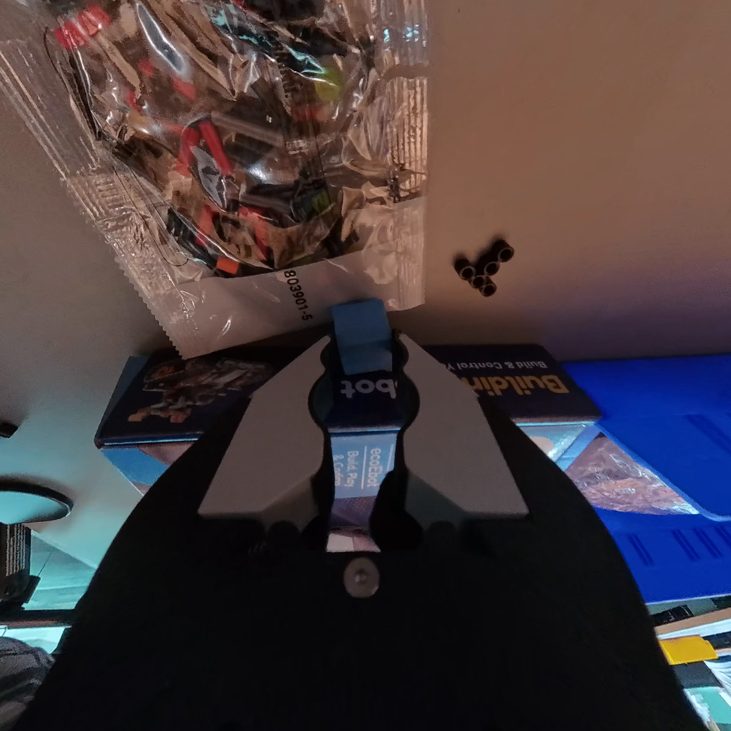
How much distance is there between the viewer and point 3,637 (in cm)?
25.2

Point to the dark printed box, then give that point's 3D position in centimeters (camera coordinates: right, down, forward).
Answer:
[514,387], at (7.5, 1.1, 15.5)

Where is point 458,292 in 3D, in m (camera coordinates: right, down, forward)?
(0.048, -0.038, 0.159)

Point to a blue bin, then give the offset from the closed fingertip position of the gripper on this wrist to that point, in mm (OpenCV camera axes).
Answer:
[652,435], offset (139, 49, -4)

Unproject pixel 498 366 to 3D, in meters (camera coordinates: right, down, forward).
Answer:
(0.073, 0.001, 0.168)

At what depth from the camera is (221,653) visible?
42mm

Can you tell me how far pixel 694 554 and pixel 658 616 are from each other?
2.186 metres

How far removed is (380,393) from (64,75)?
15.0 centimetres

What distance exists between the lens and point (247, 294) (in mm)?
141

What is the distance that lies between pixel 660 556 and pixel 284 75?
445 mm

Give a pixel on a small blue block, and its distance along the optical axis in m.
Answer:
(362, 342), 0.135 m

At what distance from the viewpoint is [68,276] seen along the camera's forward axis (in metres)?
0.136

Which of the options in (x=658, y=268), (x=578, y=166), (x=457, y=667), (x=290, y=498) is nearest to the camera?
(x=457, y=667)

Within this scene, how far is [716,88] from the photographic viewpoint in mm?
110

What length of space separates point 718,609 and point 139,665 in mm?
2285

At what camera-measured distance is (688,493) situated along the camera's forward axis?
123mm

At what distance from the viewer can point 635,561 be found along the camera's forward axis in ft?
0.930

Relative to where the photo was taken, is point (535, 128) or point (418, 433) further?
point (535, 128)

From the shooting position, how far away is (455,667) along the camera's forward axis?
4.1cm

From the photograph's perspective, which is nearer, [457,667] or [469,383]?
[457,667]
